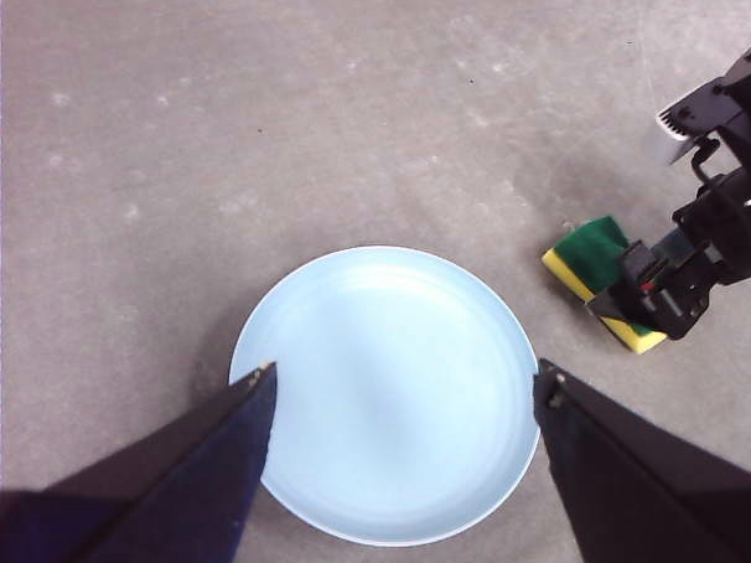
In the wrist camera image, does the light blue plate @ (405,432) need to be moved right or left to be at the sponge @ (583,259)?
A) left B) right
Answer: B)
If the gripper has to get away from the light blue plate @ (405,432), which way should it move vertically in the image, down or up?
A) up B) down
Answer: A)
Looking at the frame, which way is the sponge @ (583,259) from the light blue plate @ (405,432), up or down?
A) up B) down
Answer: A)
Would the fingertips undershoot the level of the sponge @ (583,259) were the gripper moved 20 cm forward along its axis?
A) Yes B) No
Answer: A)
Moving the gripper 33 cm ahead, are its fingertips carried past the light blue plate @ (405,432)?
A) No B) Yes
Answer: B)
